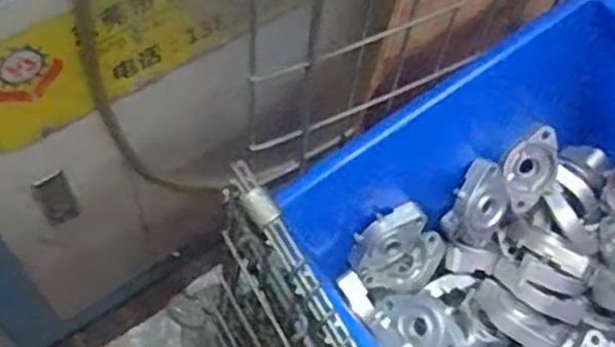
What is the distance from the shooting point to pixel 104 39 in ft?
1.844

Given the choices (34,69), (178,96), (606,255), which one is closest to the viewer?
(34,69)

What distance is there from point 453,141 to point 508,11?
0.616ft

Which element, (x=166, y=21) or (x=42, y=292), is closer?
(x=166, y=21)

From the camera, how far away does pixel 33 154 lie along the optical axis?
61.3cm

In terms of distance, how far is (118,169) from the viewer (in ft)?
2.282

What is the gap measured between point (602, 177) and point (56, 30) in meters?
0.611

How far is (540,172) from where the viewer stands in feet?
2.682

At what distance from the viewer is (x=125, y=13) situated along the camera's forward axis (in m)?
0.556

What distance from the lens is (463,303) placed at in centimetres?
79.2

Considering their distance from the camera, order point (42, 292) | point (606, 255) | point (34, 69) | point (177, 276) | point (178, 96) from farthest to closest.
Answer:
point (177, 276), point (606, 255), point (42, 292), point (178, 96), point (34, 69)

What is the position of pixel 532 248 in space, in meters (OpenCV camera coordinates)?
(0.243, 0.081, 0.800)

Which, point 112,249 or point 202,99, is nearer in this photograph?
point 202,99

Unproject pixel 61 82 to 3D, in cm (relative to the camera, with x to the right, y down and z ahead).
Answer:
(-19.1, -7.0, 57.0)

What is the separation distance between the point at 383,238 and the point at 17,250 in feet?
1.187

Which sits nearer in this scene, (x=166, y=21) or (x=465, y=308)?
(x=166, y=21)

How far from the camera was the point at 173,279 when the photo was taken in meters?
1.007

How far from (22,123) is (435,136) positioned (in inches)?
17.04

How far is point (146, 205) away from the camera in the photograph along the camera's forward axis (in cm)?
76.2

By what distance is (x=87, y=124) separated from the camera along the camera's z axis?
0.626 meters

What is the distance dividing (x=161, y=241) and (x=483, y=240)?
36.6 cm

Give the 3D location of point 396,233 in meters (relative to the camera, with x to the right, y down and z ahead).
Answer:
(0.095, 0.063, 0.787)

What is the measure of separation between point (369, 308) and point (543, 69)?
313 mm
